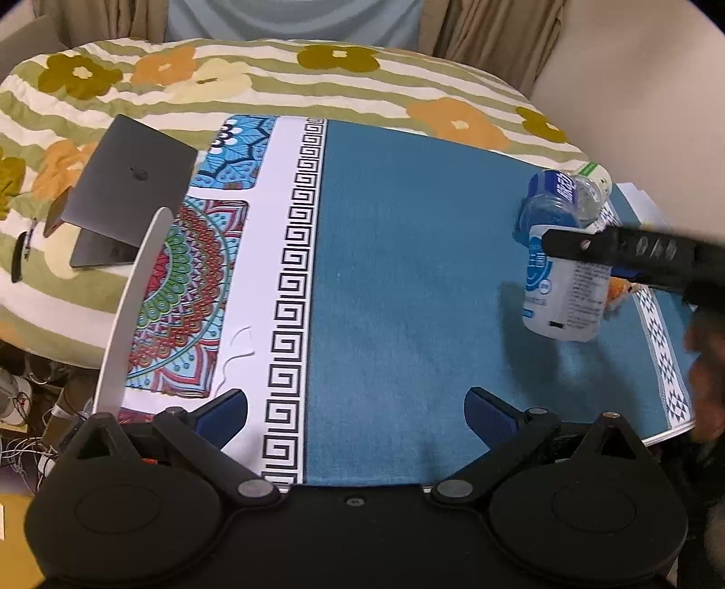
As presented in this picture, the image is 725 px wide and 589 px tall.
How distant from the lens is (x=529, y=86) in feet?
3.625

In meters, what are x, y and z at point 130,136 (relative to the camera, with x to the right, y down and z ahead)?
(-0.416, -0.328, 0.455)

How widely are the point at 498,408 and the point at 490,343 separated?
0.155 metres

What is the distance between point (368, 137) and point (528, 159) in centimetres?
58.4

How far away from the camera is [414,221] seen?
0.997 feet

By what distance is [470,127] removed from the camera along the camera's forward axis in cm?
75.4

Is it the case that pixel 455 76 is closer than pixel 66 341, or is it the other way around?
pixel 66 341

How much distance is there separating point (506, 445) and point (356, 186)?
289 mm

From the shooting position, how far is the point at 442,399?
0.228 meters

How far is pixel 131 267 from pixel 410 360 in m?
0.457

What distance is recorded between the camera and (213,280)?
0.796 feet

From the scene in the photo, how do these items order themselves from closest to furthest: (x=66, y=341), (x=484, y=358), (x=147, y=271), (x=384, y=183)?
(x=147, y=271)
(x=484, y=358)
(x=384, y=183)
(x=66, y=341)

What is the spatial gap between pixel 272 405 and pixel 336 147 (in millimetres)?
280

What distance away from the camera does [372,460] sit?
201 millimetres

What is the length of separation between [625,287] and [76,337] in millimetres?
769

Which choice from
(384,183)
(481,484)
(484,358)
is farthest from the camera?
(384,183)

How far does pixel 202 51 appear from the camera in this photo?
0.759 m

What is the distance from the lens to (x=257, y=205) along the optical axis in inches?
11.19

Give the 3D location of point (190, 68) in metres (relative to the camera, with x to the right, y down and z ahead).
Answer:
(-0.503, -0.749, 0.732)

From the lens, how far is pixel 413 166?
0.347 m

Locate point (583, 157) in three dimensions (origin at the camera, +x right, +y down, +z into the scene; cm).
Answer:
(67.4, -46.4, 75.3)

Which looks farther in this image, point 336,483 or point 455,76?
point 455,76

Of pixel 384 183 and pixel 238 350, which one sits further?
pixel 384 183
